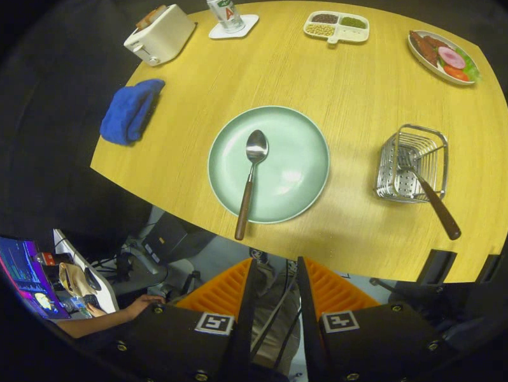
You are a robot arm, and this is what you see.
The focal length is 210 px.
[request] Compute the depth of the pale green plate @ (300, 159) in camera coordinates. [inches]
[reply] approximately 13.4 inches
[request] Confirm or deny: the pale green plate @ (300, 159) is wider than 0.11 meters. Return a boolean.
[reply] true
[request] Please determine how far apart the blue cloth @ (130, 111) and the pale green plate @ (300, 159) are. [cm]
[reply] approximately 41.6 centimeters
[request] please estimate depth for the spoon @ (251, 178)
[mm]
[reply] approximately 337 millimeters
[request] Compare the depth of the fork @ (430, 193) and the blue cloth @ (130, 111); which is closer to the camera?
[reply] the fork
